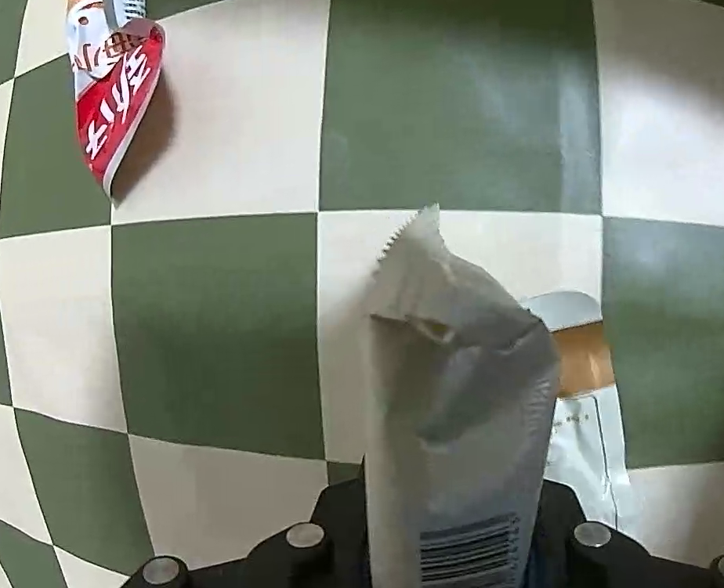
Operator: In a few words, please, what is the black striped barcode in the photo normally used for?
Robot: Scanning to identify a product
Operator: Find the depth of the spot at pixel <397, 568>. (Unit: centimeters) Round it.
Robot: 7 centimetres.
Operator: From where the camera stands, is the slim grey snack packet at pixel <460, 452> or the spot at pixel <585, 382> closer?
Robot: The slim grey snack packet.
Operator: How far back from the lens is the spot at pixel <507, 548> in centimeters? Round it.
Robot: 6 centimetres.
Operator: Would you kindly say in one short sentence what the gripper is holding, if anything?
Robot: The gripper is holding a pale grey packet with a crimped end.
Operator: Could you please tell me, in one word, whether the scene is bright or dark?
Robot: Bright
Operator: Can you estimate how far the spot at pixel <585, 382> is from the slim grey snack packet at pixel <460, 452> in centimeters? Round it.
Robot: 7 centimetres.
